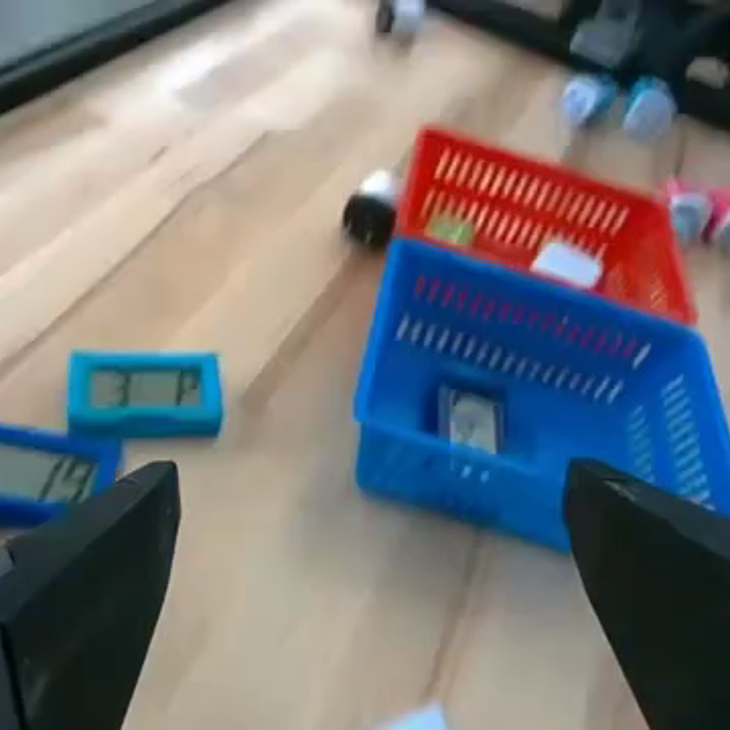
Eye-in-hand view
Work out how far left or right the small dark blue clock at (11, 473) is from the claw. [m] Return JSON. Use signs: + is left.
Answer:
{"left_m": 0.121}
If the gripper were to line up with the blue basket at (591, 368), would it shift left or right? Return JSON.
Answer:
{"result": "right"}
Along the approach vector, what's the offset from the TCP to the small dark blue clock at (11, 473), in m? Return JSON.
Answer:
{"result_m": 0.113}
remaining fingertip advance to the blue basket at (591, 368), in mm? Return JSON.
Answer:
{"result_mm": 211}
